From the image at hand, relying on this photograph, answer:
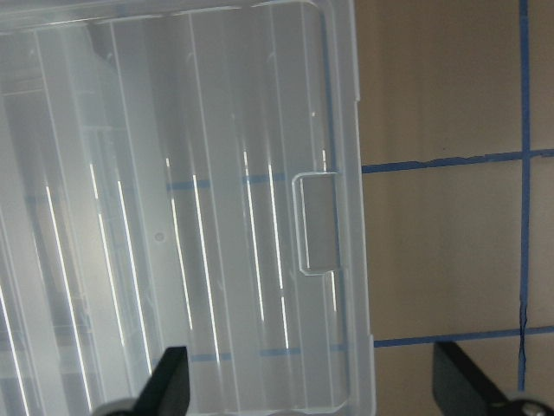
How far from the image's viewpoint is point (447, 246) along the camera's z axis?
0.518 meters

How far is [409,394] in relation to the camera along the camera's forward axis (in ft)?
1.831

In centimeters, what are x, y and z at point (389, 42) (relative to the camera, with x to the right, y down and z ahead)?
(12.7, -19.3, 47.2)

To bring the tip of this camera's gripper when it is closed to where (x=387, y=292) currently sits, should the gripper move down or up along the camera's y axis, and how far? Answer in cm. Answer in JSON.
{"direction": "down", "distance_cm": 5.6}

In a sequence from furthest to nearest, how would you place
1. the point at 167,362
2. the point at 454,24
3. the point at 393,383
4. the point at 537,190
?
the point at 393,383, the point at 537,190, the point at 454,24, the point at 167,362

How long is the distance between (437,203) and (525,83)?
17.5cm

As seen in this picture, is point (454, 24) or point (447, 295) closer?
point (454, 24)

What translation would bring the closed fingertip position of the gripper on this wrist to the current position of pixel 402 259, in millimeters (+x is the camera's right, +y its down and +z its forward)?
(147, 11, 362)

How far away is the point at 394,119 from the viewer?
0.489 metres

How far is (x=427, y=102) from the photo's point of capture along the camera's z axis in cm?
48.5

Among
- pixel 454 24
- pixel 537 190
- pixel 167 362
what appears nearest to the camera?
pixel 167 362

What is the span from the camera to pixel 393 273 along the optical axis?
52.6 centimetres

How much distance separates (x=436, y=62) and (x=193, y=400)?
494 mm

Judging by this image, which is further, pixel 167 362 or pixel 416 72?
pixel 416 72

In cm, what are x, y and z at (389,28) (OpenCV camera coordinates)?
(12.7, -20.8, 47.0)

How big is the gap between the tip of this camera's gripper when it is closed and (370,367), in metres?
0.227

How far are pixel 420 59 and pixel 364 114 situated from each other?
0.296ft

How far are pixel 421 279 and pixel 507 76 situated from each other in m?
0.271

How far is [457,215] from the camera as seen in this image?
51.0 cm

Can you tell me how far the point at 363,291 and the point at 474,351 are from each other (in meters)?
0.309

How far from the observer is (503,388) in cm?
55.4

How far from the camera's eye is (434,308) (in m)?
0.534

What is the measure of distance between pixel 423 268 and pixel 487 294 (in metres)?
0.095

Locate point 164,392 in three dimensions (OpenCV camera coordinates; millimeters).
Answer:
(-34, 54, 116)

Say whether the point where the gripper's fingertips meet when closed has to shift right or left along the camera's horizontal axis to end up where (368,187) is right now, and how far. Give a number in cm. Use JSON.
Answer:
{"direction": "right", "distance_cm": 9.8}

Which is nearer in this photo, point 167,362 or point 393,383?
point 167,362

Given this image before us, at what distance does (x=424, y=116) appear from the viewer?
1.600ft
